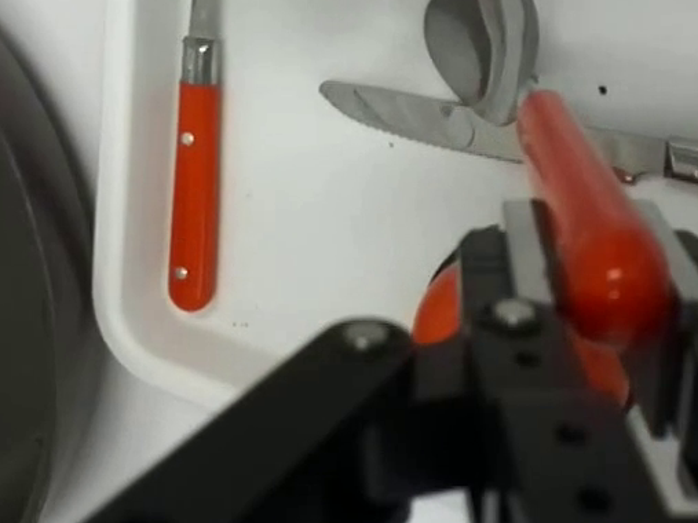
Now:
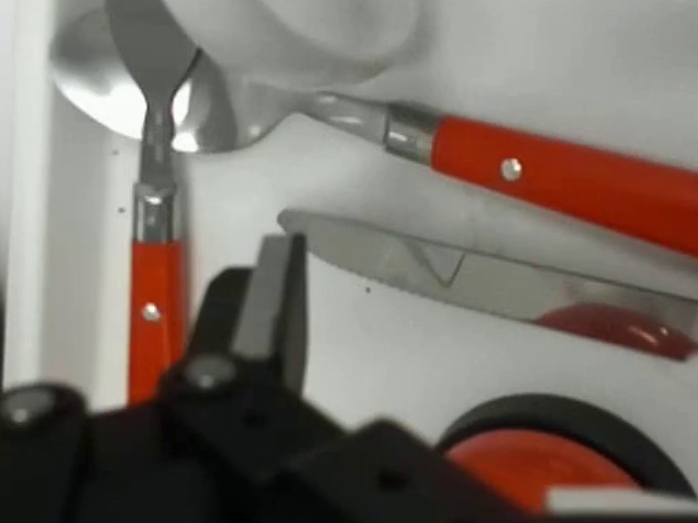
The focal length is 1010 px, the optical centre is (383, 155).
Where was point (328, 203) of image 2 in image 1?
[360, 76]
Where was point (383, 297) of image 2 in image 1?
[404, 150]
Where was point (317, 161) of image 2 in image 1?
[351, 43]
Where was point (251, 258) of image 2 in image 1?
[297, 122]
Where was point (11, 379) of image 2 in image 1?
[102, 223]
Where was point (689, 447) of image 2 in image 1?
hidden
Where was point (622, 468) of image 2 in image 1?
hidden
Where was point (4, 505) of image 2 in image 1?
on the gripper
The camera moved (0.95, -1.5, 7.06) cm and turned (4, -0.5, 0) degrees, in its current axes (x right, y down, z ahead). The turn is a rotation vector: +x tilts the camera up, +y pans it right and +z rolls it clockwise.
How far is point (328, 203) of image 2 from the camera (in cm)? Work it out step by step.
In image 1: (360, 76)
Lens distortion: small
Without the rotation = (360, 76) rotated by (-4, 0.5, 0) degrees = (369, 147)
Disparity in y = 147 − 203 = -56 px
Pixels from centre = 147 − 155 = -8 px
Depth = (focal length × move down − pixels from centre × move ahead) ÷ disparity = (1010 × (-1.5) − (-8) × 7.06) ÷ (-56) = (-1515 − (-56.48)) ÷ (-56) = -1458.52 ÷ (-56) = 26.0 cm
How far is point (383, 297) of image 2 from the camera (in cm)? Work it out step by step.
In image 1: (404, 150)
Lens distortion: small
Without the rotation = (404, 150) rotated by (-4, 0.5, 0) degrees = (413, 221)
Disparity in y = 221 − 297 = -76 px
Pixels from centre = 221 − 155 = 66 px
Depth = (focal length × move down − pixels from centre × move ahead) ÷ disparity = (1010 × (-1.5) − 66 × 7.06) ÷ (-76) = (-1515 − 465.96) ÷ (-76) = -1980.96 ÷ (-76) = 26.1 cm
